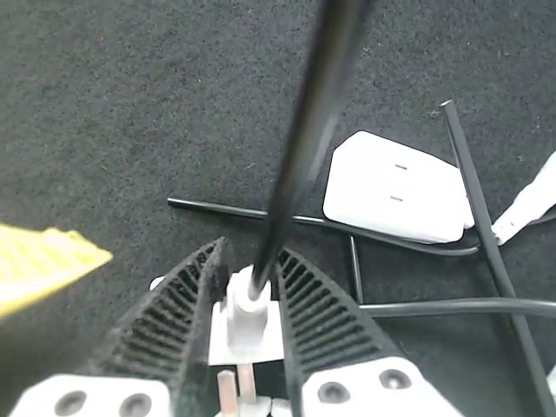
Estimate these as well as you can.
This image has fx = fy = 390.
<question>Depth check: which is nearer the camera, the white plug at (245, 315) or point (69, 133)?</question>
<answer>The white plug at (245, 315)</answer>
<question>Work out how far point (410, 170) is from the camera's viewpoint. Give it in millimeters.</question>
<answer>141mm</answer>
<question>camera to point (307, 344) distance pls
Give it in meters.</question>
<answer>0.088m</answer>
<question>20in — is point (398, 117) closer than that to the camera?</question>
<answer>Yes</answer>
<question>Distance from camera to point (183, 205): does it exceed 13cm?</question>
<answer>Yes</answer>
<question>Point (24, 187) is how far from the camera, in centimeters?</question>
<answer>16.3cm</answer>
